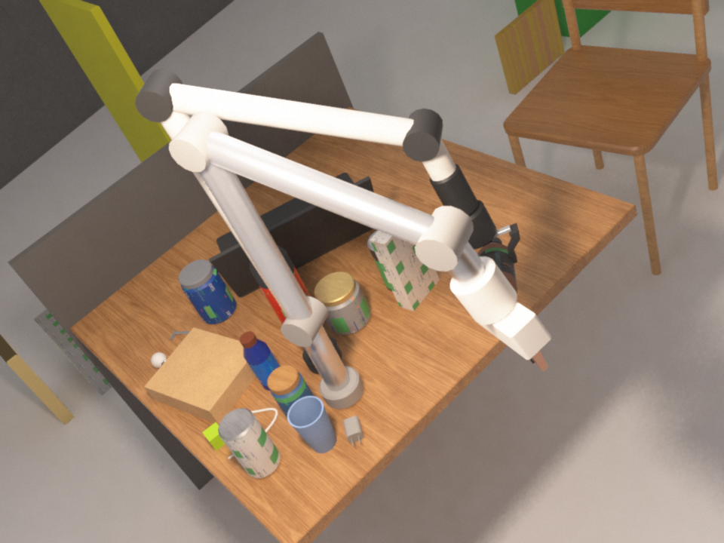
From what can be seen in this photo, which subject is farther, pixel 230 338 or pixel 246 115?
pixel 230 338

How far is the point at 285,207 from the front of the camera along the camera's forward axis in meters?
2.030

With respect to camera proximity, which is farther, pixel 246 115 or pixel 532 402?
pixel 532 402

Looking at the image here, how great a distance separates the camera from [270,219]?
2.013m

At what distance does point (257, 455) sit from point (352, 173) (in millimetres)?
834

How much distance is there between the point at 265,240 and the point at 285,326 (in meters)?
0.177

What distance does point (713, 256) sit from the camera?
241.0 centimetres

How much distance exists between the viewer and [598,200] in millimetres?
1701

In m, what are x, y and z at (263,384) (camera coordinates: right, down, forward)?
(-0.186, 0.213, 1.621)

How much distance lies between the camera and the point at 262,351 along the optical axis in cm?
157.3

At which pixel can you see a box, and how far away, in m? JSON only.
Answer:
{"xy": [403, 270], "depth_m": 1.597}

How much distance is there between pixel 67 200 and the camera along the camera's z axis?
3915 millimetres

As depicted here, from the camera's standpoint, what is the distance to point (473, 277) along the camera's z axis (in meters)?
1.131

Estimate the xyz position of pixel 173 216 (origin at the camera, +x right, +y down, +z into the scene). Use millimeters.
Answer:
(-454, -134, 2063)

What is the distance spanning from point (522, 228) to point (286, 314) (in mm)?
569

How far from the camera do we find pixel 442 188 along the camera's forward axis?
1.280 m

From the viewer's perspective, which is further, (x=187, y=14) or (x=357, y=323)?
(x=187, y=14)

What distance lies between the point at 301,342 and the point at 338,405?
0.166 metres
